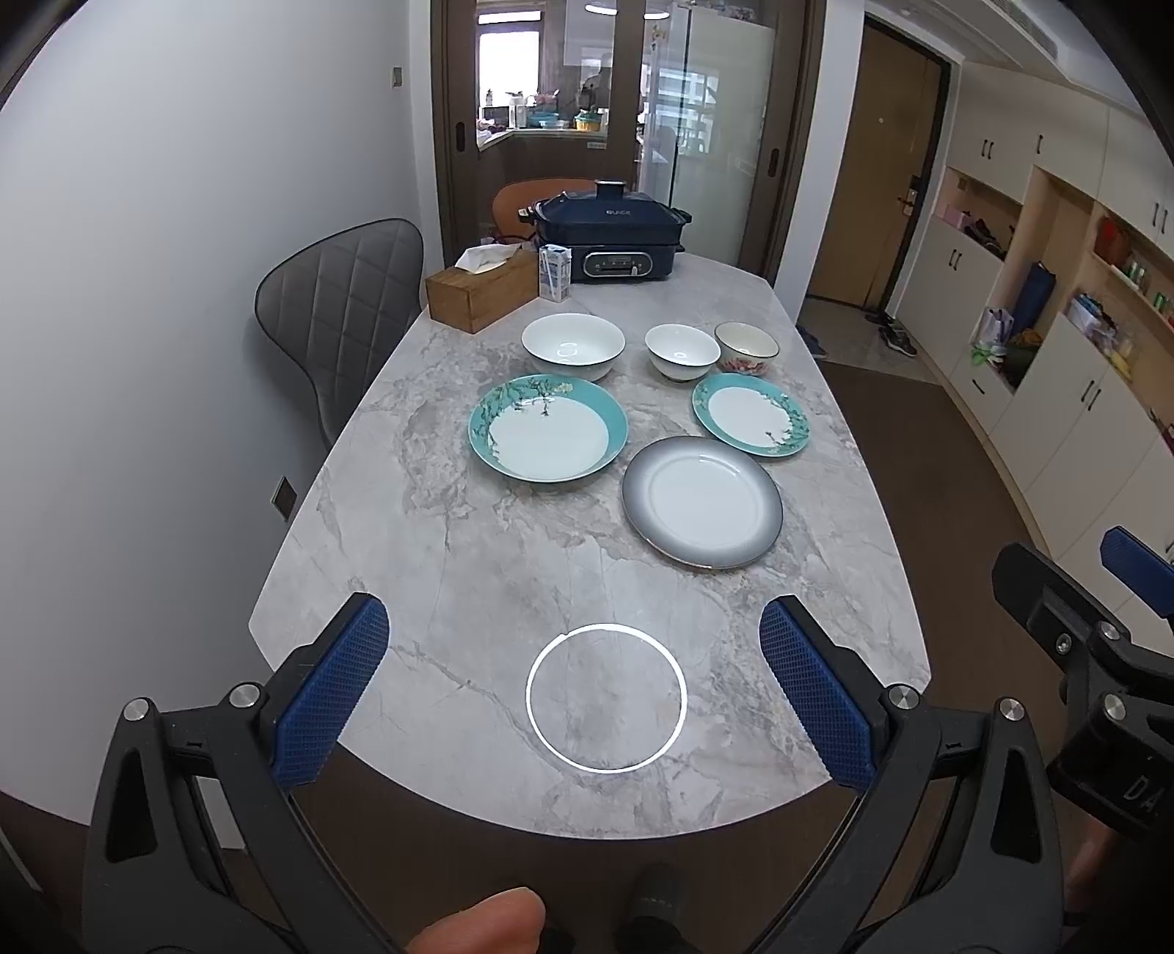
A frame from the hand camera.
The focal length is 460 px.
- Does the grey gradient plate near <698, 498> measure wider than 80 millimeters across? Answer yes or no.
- yes
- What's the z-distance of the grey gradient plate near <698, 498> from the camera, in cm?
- 56.6 centimeters
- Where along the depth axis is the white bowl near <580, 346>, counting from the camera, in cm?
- 77.5 centimeters
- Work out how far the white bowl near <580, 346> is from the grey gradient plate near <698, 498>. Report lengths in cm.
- 36.1 centimeters
